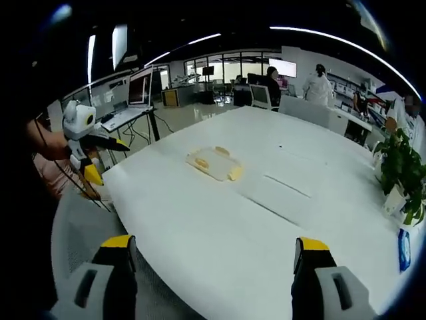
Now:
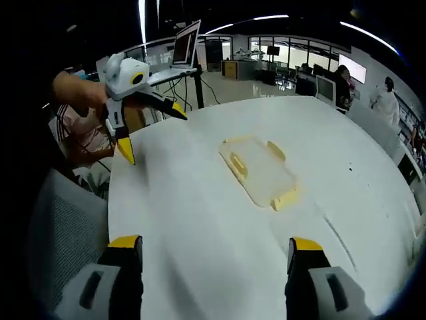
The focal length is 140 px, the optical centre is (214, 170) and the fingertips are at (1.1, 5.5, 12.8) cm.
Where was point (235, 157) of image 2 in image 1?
[200, 160]
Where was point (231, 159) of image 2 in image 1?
[197, 161]
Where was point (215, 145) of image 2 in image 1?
[181, 158]
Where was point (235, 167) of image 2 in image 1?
[200, 165]
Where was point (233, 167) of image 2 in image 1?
[199, 166]
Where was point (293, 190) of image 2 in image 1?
[239, 167]
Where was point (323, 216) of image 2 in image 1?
[263, 175]
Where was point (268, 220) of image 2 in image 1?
[229, 185]
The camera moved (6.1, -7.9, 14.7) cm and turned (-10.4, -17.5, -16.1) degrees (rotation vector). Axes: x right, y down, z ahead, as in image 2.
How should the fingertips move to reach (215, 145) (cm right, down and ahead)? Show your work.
Match in image 1: (181, 158)
Lens distortion: small
Without the rotation = (181, 158) rotated by (10.4, 17.5, 16.1) degrees = (232, 129)
Disparity in x = 232 − 215 = 17 px
Pixels from centre = 232 − 214 = 18 px
Depth = (focal length × move right − pixels from centre × move ahead) ÷ disparity = (140 × 6.1 − 18 × 14.7) ÷ 17 = (854 − 264.6) ÷ 17 = 589.4 ÷ 17 = 34.7 cm
Right of the camera = (x − centre x) × depth ÷ focal length = (215 − 214) × 34.7 ÷ 140 = 0.2 cm
Down from the camera = (y − centre y) × depth ÷ focal length = (145 − 170) × 34.7 ÷ 140 = -6.2 cm
Offset = (right, down, depth) − fingertips = (0.2, -6.2, 34.7) − (1.1, 5.5, 12.8) = (-0.9, -11.7, 21.9) cm
Between the fingers? no
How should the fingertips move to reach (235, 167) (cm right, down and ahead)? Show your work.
Match in image 1: (200, 165)
Lens distortion: small
Without the rotation = (200, 165) rotated by (10.4, 17.5, 16.1) degrees = (249, 141)
Disparity in y = 141 − 167 = -26 px
Pixels from centre = 141 − 170 = -29 px
Depth = (focal length × move down − pixels from centre × move ahead) ÷ disparity = (140 × (-7.9) − (-29) × 14.7) ÷ (-26) = (-1106 − (-426.3)) ÷ (-26) = -679.7 ÷ (-26) = 26.1 cm
Right of the camera ≈ 4.1 cm
Down from the camera ≈ -0.6 cm
Offset = (right, down, depth) − fingertips = (4.1, -0.6, 26.1) − (1.1, 5.5, 12.8) = (3.0, -6.1, 13.3) cm
Between the fingers? no
